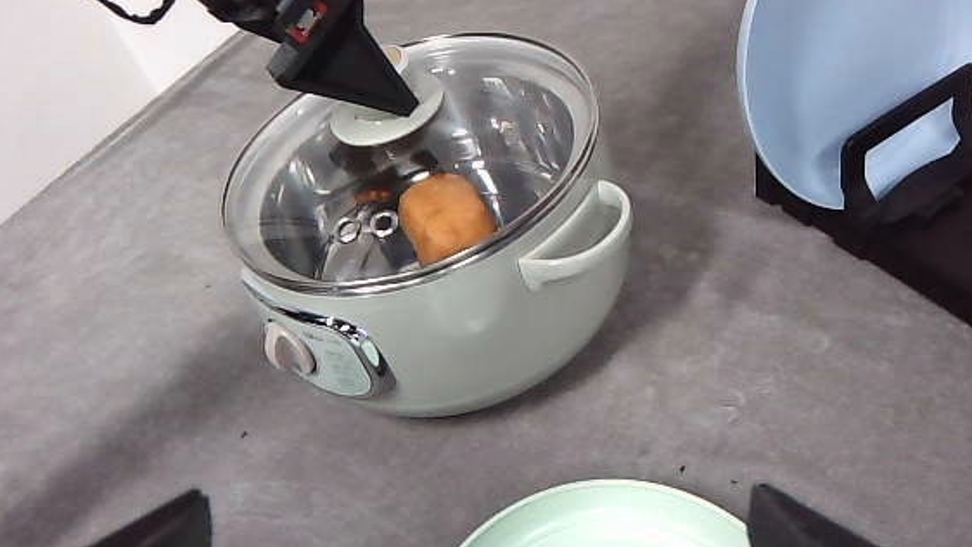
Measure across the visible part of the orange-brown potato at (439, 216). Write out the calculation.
Actual span ≈ 5.3 cm
Opposite edges: (405, 233), (478, 197)
Apparent span = √((478 - 405)² + (233 - 197)²) = 81 px
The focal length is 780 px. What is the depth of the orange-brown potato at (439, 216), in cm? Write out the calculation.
Depth = focal length · actual span / apparent span = 780 · 5.3 / 81 = 51.0 cm
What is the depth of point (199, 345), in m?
0.62
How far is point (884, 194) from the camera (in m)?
0.51
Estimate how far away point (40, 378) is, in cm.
65.1
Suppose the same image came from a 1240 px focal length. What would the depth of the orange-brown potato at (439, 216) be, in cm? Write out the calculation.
Depth = focal length · actual span / apparent span = 1240 · 5.3 / 81 = 81.1 cm
